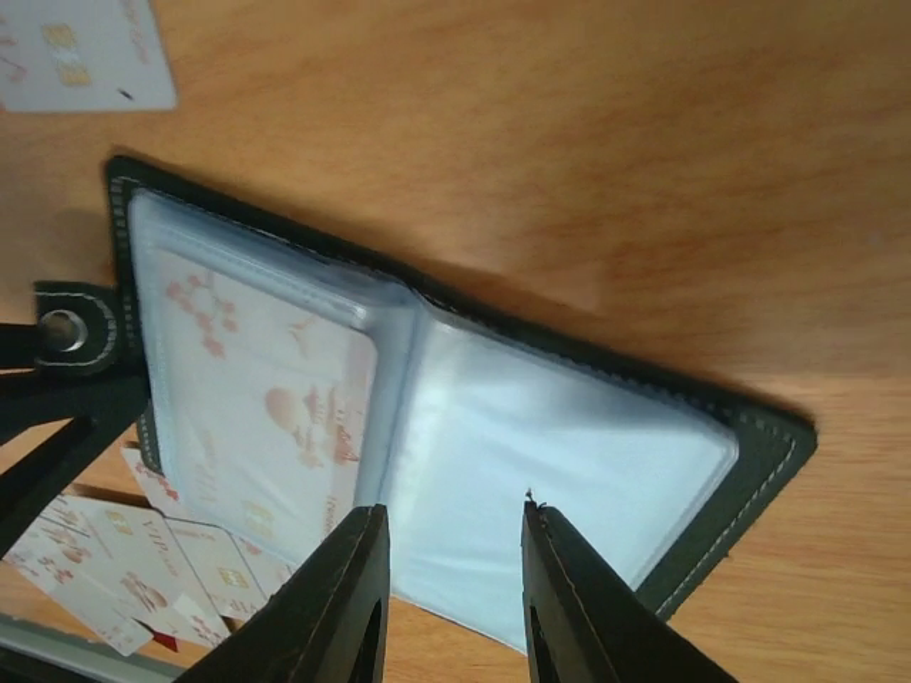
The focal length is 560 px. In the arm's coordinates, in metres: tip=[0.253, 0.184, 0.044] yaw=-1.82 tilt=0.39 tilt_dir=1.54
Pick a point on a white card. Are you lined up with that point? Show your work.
White card: at (74, 56)
Spot straight below the gripper: (499, 445)
Error right in the image ≈ -0.097 m
Error up in the image ≈ 0.070 m
Image right, in the arm's axes = (cos(yaw), sin(yaw)) = (cos(-1.82), sin(-1.82)) = (-0.247, -0.969)
Image up, in the arm's axes = (-sin(yaw), cos(yaw)) = (0.969, -0.247)
Move = error right × image right + error up × image up = -0.097 × (-0.247, -0.969) + 0.070 × (0.969, -0.247) = (0.092, 0.077) m
Target = tip + move = (0.253, 0.184) + (0.092, 0.077) = (0.345, 0.261) m
Distance to move = √(0.092² + 0.077²) = 0.120 m
Lined up (within 0.02 m)? 0.120 ≥ 0.02, so no
